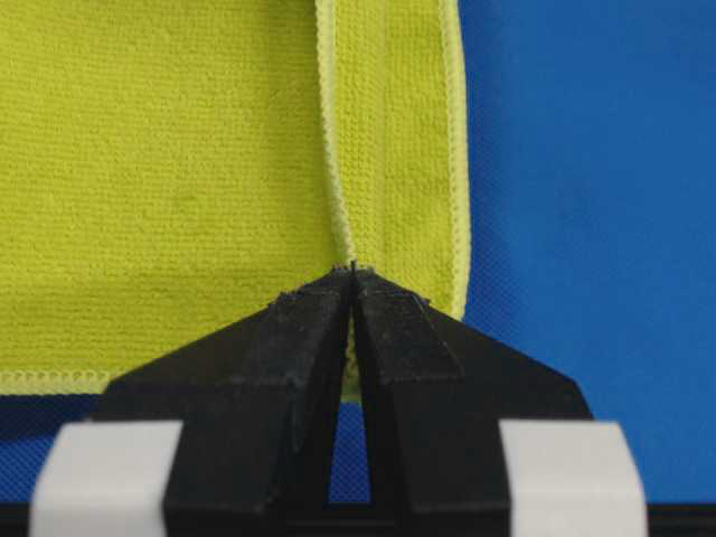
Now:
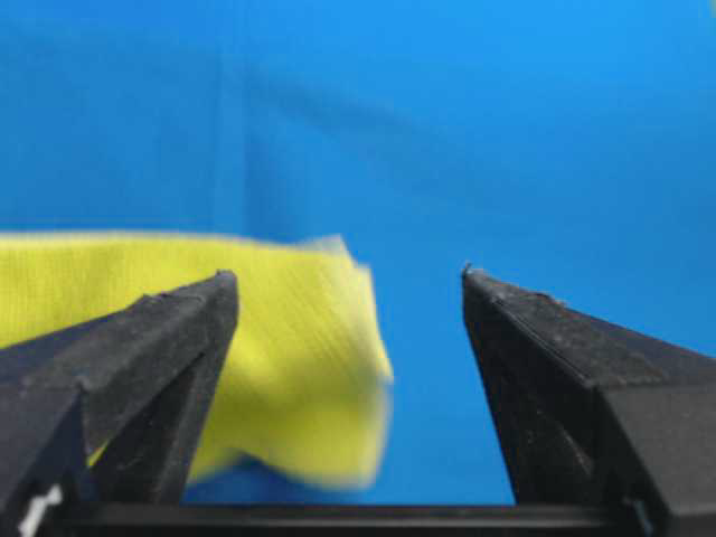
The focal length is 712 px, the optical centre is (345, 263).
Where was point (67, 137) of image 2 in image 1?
out of view
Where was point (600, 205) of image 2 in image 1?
out of view
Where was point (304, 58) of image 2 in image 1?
out of view
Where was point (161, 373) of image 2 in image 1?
on the gripper
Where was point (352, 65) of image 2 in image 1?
out of view
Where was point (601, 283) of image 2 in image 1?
out of view
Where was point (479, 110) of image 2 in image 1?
out of view
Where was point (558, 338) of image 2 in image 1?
on the gripper
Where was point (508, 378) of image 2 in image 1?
on the gripper
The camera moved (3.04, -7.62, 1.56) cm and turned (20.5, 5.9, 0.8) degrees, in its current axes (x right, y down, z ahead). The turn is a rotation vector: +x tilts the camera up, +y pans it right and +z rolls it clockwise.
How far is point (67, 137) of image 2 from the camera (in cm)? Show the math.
Same point in image 1: out of view, so can't triangulate
Estimated depth ≈ 28.0 cm
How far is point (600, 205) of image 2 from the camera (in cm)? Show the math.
Same point in image 1: out of view, so can't triangulate
Estimated depth ≈ 30.5 cm
